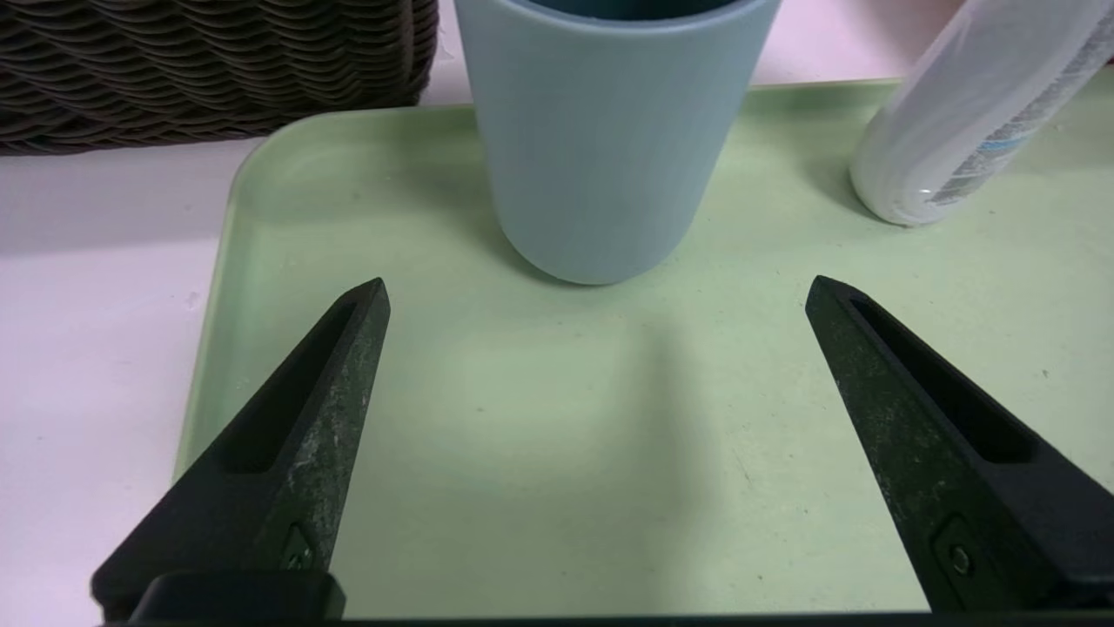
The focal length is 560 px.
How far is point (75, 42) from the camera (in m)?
0.159
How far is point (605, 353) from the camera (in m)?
0.185
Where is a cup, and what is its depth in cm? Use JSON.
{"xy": [611, 139], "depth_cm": 12.0}
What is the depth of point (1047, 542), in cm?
6.3
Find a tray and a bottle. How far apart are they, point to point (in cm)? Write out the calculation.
Tray: at (558, 487), depth: about 16.5 cm
Bottle: at (974, 112), depth: about 16.1 cm
Offset across the image: about 16.2 cm
Depth offset = 16.5 - 16.1 = 0.4 cm
Straight-line distance = sqrt(offset across the image^2 + depth offset^2) = sqrt(16.2^2 + 0.4^2) = 16.2 cm
